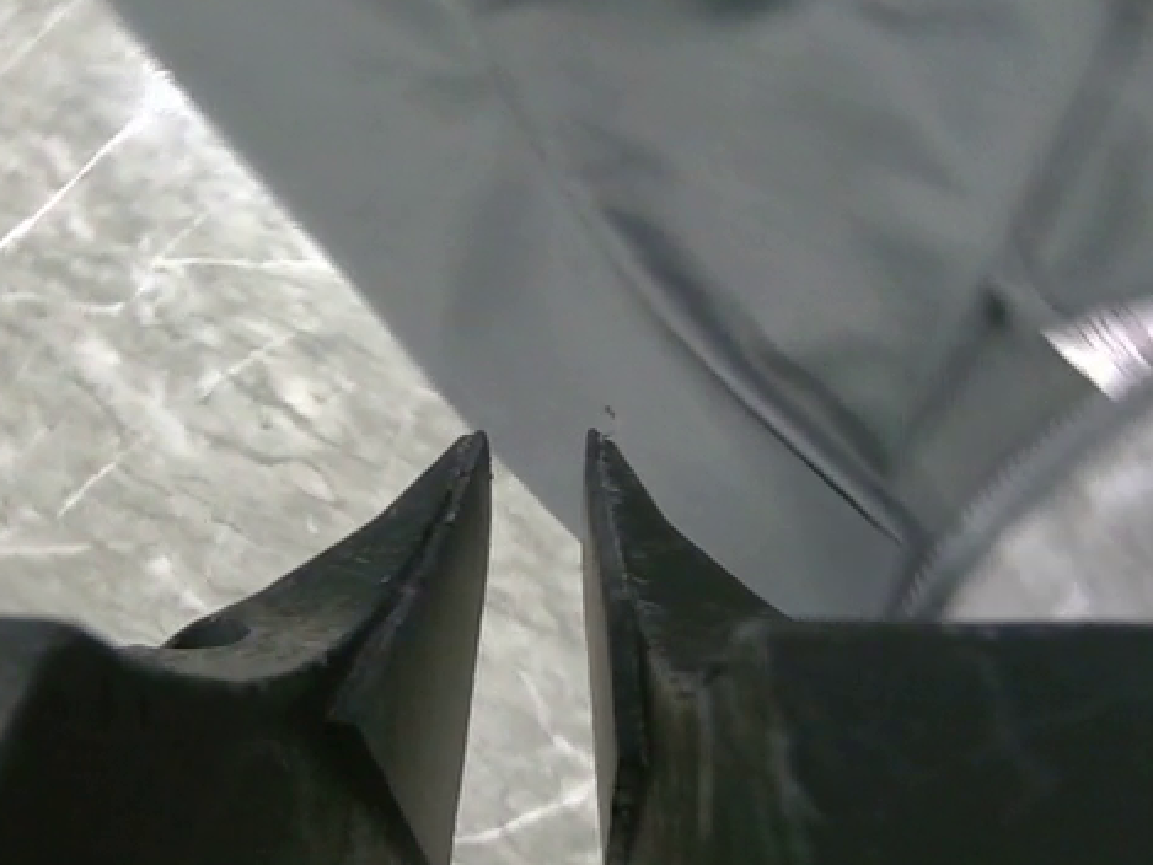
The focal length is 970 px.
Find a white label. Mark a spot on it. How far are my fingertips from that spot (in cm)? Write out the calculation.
Where the fingertips would meet: pixel (532, 461), depth ≈ 14.9 cm
White label: pixel (1119, 345), depth ≈ 21.4 cm
Forward = object depth - fingertip depth = 21.4 - 14.9 = 6.5 cm
Right of the fingertips ≈ 12.8 cm
Down from the fingertips ≈ -1.8 cm
Straight-line distance = √(forward² + right² + down²) = √(6.5² + 12.8² + (-1.8)²) = 14.5 cm
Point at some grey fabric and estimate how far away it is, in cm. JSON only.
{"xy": [714, 99], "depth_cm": 22.8}
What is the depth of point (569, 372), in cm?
24.4
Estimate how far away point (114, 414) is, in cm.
29.5
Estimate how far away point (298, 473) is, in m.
0.279
